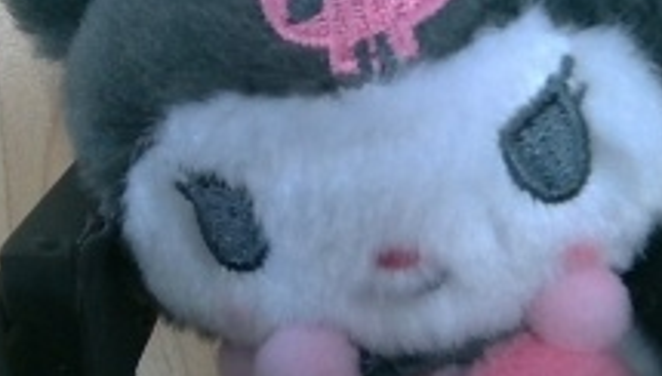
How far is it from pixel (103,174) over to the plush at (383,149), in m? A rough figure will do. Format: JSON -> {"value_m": 0.03}
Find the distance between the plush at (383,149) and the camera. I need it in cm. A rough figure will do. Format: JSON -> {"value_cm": 7}
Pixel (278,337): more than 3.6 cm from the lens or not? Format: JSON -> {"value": true}
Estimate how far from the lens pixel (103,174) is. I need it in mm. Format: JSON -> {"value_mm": 73}
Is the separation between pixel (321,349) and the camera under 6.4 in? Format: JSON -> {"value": true}
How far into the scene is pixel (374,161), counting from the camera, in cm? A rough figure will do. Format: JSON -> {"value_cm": 7}
